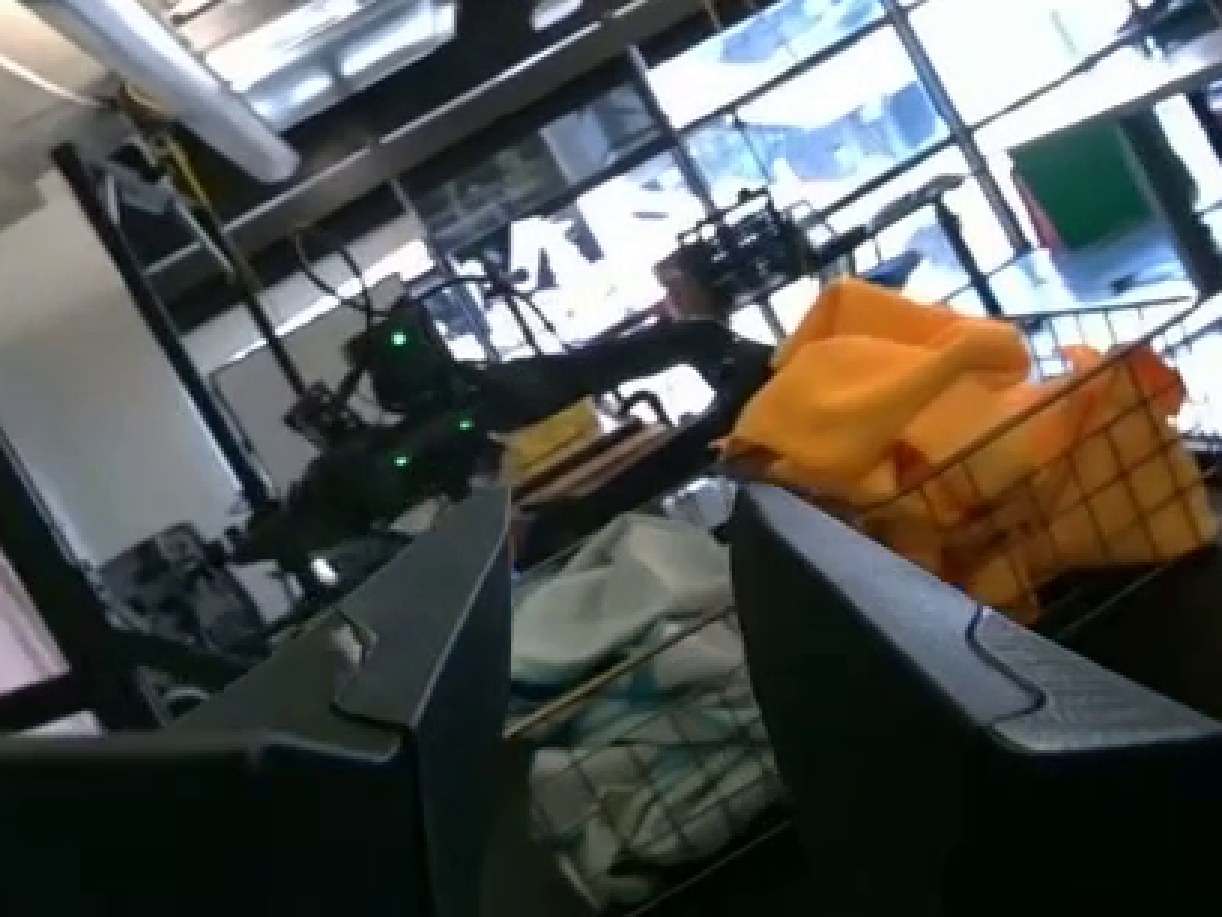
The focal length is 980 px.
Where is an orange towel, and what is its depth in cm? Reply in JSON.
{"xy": [1020, 479], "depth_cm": 48.7}
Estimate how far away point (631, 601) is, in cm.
56.3
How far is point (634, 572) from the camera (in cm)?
57.6
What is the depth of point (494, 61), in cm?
482.2
